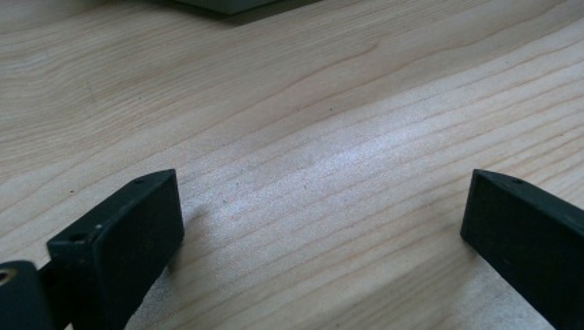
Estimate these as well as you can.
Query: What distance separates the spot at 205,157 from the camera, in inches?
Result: I'd estimate 4.4 in.
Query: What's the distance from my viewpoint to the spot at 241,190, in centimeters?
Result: That's 10.6 cm.
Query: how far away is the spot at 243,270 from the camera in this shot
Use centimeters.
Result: The spot at 243,270 sits about 9.4 cm away.
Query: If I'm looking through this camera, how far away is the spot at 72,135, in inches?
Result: It's 4.5 in away.
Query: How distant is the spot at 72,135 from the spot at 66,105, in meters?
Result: Straight line: 0.016 m.
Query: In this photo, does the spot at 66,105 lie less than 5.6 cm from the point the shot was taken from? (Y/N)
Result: N
